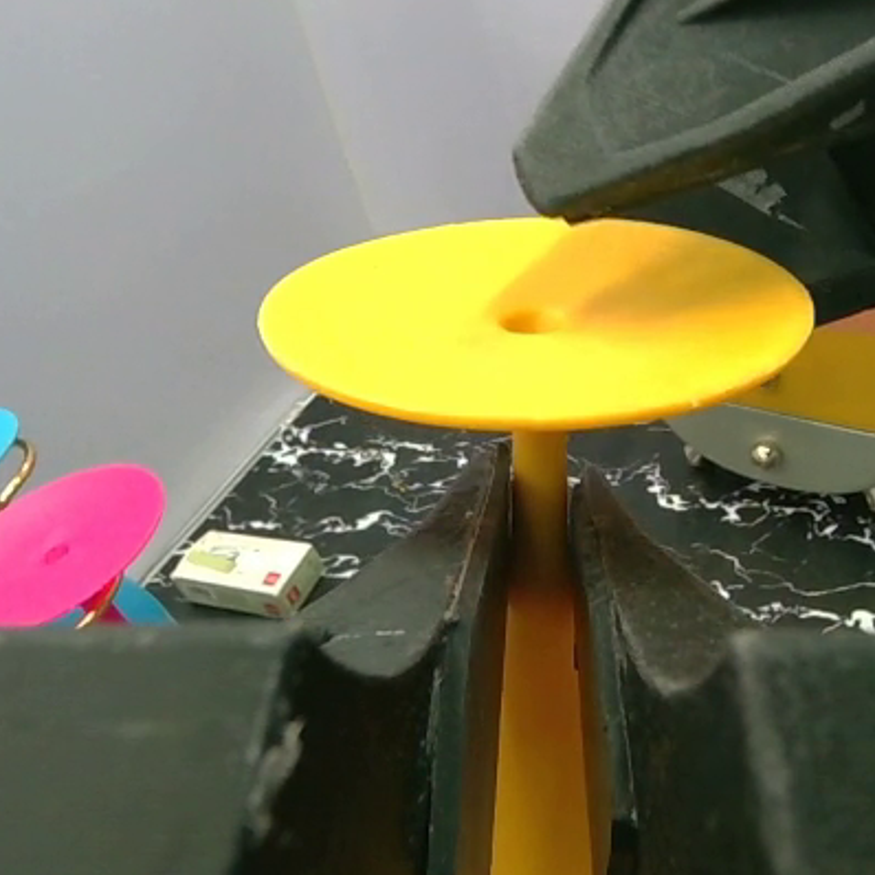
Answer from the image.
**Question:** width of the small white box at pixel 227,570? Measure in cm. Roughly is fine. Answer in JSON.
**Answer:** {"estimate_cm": 6}

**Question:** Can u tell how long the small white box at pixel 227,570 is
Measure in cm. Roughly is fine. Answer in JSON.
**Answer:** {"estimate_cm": 12}

